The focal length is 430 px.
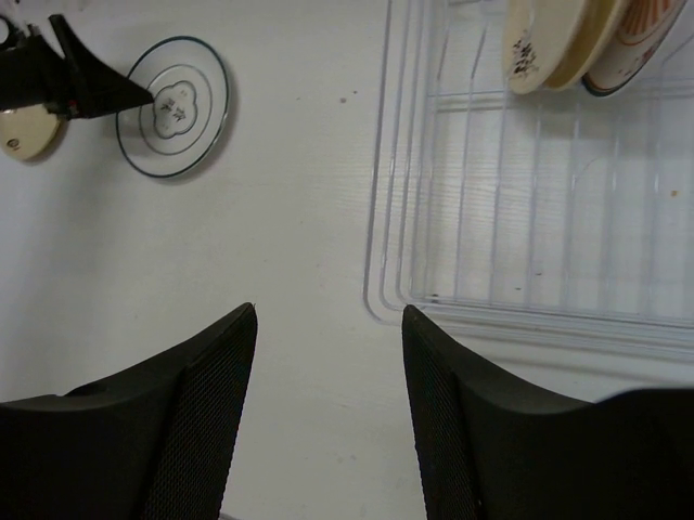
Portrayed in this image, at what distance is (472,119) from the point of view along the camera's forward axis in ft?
1.347

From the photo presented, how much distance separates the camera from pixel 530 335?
0.381 metres

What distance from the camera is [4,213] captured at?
2.176 feet

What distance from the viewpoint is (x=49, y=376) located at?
60.7cm

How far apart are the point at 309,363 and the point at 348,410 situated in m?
0.064

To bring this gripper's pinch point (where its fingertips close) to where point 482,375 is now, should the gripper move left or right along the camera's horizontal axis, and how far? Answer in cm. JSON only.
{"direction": "right", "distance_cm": 3.3}

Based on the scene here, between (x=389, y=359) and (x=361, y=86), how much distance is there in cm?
29.0

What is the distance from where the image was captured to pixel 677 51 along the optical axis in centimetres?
35.2

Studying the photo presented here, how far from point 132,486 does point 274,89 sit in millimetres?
494

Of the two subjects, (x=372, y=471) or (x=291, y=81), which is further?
(x=291, y=81)

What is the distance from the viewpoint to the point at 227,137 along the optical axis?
20.27 inches

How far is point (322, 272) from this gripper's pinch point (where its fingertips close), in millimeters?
311

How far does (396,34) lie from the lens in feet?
1.456

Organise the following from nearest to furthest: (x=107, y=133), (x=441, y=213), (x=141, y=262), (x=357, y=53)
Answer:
(x=441, y=213), (x=357, y=53), (x=141, y=262), (x=107, y=133)

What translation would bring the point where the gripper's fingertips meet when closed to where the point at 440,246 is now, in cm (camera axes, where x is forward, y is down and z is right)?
(26.6, -3.6, 9.8)

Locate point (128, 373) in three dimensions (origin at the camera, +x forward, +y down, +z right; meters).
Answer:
(0.085, 0.021, -0.044)

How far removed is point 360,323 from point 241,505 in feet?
0.841

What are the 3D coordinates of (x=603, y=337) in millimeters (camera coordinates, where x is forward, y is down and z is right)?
(360, 61, 219)

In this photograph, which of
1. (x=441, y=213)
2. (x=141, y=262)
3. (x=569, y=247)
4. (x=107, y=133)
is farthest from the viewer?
(x=107, y=133)

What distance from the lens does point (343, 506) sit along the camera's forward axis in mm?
437

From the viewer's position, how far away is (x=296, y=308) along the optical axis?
46.9 centimetres

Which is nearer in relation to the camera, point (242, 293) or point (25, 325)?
point (242, 293)

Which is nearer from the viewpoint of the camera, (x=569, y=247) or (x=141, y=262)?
(x=569, y=247)

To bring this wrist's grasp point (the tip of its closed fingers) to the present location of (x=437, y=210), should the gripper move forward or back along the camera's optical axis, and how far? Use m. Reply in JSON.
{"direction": "forward", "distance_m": 0.269}

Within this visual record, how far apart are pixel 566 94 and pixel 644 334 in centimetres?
22.0

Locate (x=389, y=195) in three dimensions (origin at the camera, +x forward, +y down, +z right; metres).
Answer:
(0.437, -0.073, 0.044)
